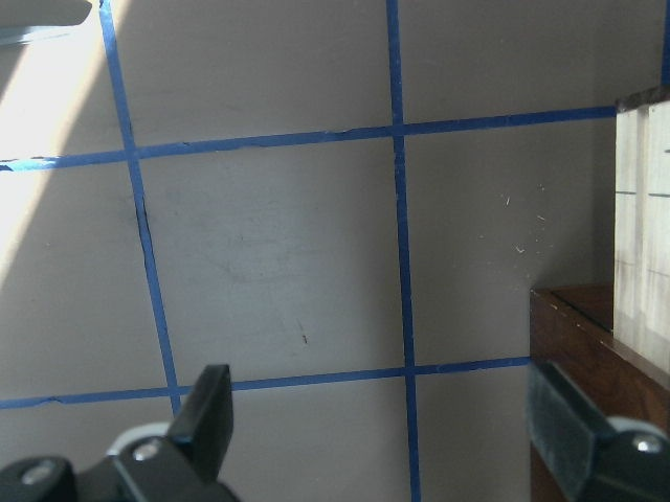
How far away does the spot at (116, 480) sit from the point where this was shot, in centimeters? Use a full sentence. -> The z-distance from the camera to the spot at (116, 480) is 9.1 cm.
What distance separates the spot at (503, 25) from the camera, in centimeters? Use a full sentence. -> From where the picture was taken, the spot at (503, 25) is about 41.7 cm away.
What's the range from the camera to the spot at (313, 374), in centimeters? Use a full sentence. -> From where the picture was taken, the spot at (313, 374) is about 49.3 cm away.
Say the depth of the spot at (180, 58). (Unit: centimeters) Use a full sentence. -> The spot at (180, 58) lies at roughly 41.8 cm from the camera.
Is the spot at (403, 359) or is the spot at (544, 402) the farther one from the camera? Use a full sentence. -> From the camera's viewpoint, the farther of the spot at (403, 359) and the spot at (544, 402) is the spot at (403, 359).
